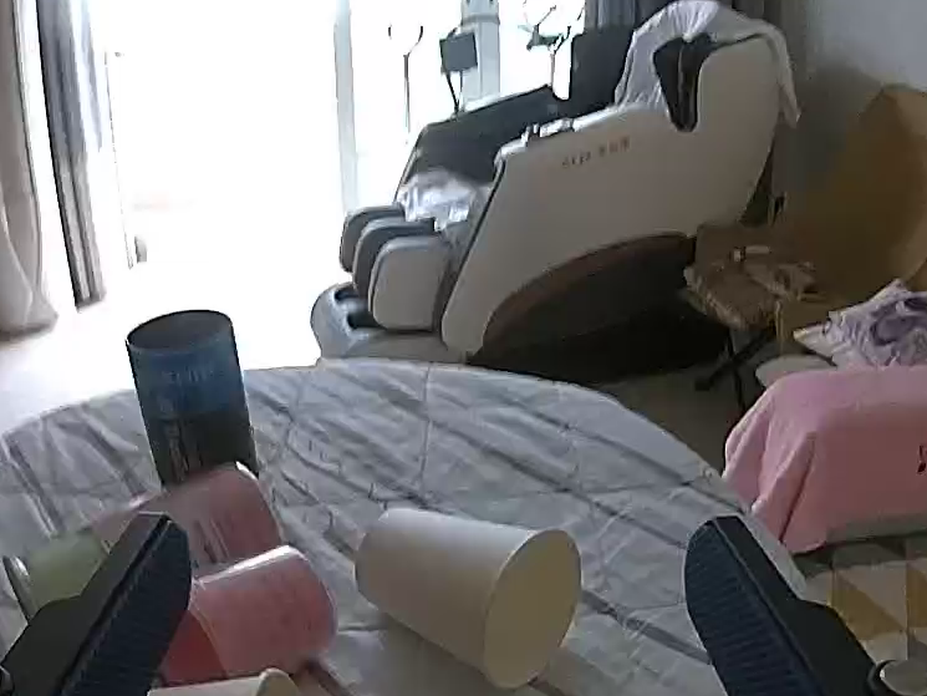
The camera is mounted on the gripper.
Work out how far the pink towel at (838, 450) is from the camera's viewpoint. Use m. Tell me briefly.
Along the camera's viewing axis, the pink towel at (838, 450) is 0.806 m out.
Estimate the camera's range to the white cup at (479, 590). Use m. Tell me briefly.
The white cup at (479, 590) is at a depth of 0.297 m.
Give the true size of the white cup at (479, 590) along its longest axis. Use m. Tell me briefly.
The physical length of the white cup at (479, 590) comes to roughly 0.101 m.
